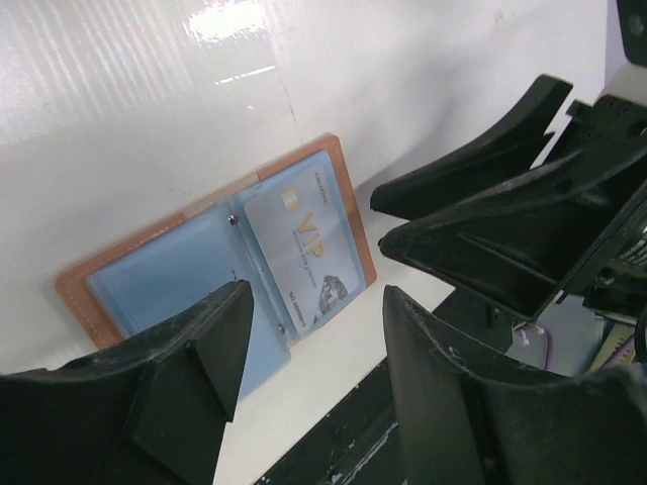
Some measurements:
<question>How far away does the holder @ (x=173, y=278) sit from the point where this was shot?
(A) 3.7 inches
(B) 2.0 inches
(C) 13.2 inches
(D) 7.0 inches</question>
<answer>(D)</answer>
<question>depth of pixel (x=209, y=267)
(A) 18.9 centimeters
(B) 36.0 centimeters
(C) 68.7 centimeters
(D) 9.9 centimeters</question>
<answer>(A)</answer>
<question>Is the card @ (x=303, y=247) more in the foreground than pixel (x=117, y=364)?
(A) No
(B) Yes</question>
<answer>(A)</answer>
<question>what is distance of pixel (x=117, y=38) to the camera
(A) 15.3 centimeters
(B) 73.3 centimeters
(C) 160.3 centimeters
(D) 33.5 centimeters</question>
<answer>(A)</answer>
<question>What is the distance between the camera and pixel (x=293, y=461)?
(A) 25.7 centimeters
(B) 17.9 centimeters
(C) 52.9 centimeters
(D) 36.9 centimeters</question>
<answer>(A)</answer>
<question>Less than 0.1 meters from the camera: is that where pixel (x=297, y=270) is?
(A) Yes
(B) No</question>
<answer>(B)</answer>
